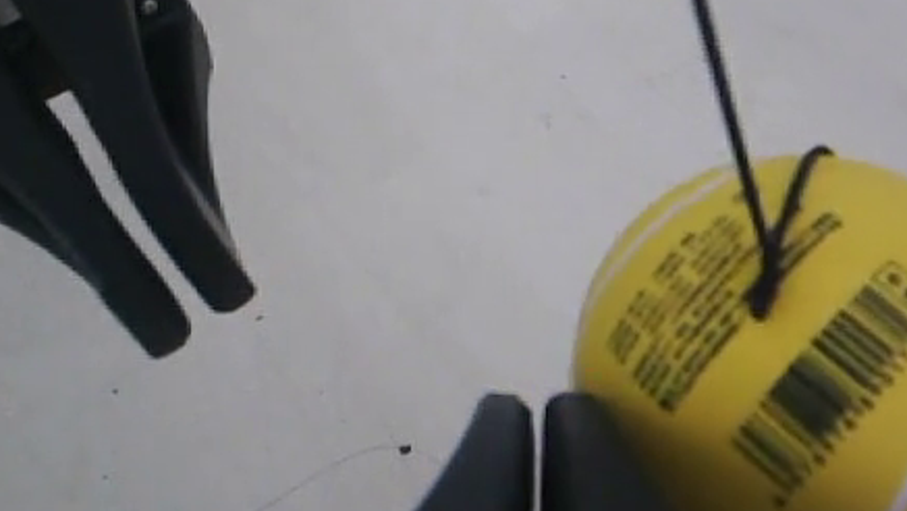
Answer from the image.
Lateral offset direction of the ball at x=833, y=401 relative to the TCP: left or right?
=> Right
